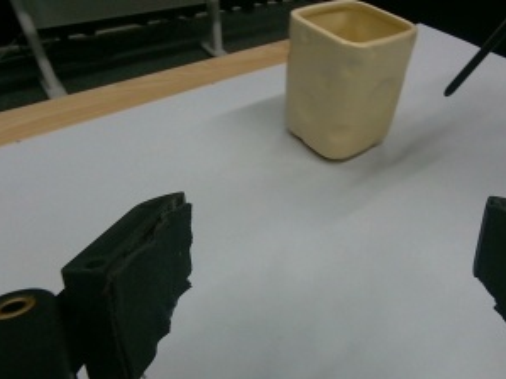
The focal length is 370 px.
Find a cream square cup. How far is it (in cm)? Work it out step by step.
Position in the image: (357, 105)
Opposite edges: (287, 63), (398, 95)
Size in the image = sqrt((398 - 287)**2 + (95 - 63)**2) = 116 px
Physical size ~ 9.8 cm
Depth = focal length * physical size / size in the image = 370 * 9.8 / 116 = 31.3 cm
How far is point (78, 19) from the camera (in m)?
1.40
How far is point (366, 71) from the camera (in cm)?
27.3
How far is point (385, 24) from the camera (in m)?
0.31
